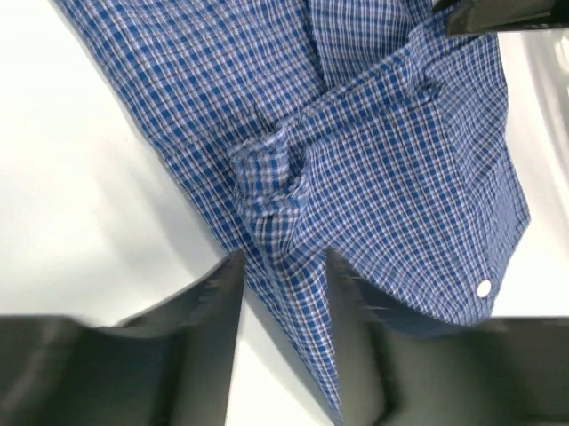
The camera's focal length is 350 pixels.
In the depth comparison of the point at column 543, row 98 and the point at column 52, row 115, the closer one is the point at column 52, row 115.
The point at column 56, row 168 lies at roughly 15.4 cm from the camera.
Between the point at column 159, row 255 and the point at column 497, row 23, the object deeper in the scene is the point at column 497, row 23.
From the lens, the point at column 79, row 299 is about 15.7 cm away.
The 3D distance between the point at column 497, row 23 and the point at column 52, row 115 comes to 24.4 cm.
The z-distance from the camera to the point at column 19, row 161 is 14.7 cm.
